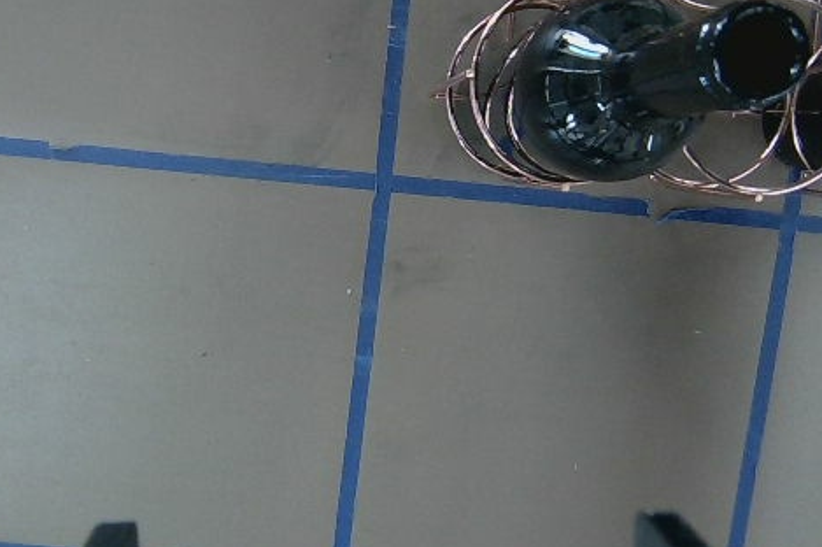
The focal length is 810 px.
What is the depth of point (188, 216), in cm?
46.2
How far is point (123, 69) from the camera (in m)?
0.453
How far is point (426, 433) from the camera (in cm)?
47.9
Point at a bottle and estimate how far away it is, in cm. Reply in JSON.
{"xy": [619, 78], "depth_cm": 26.9}
